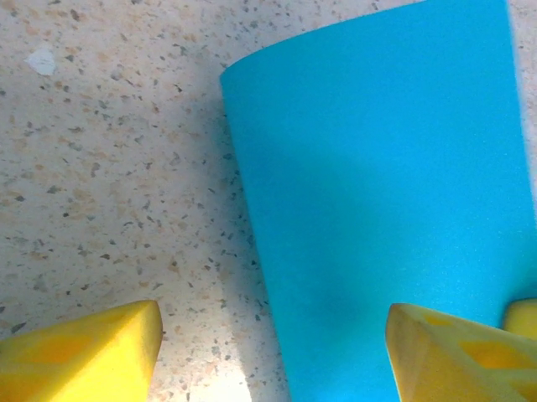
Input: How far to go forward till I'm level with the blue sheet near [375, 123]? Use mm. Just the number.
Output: 33
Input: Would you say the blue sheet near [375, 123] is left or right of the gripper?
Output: right
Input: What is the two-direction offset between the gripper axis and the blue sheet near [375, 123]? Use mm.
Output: right: 31; up: 48
